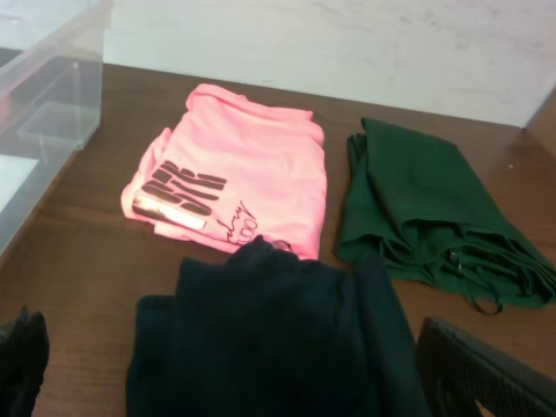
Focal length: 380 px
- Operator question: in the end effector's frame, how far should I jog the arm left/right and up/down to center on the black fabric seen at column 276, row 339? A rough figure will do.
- Go 3 cm right and 11 cm down.
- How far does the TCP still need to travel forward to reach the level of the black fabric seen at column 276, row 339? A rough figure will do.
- Something like 11 cm.
